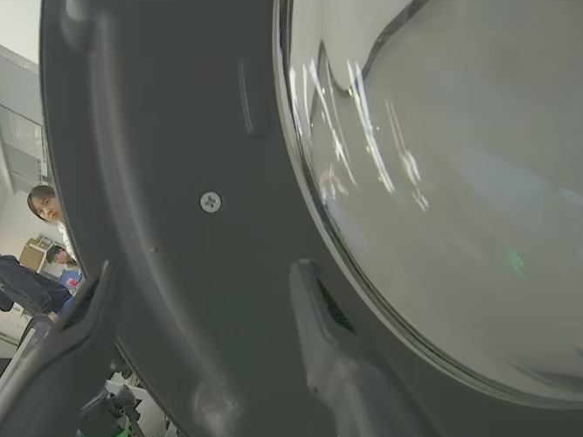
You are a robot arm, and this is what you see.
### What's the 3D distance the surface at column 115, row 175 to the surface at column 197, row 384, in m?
0.086 metres

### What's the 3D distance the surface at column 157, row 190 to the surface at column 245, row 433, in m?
0.101 metres

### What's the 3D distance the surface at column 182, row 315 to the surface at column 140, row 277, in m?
0.021 metres

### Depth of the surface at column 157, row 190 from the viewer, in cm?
14.9 centimetres

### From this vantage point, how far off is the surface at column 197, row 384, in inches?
6.4 inches

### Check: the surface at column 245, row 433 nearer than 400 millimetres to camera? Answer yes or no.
yes

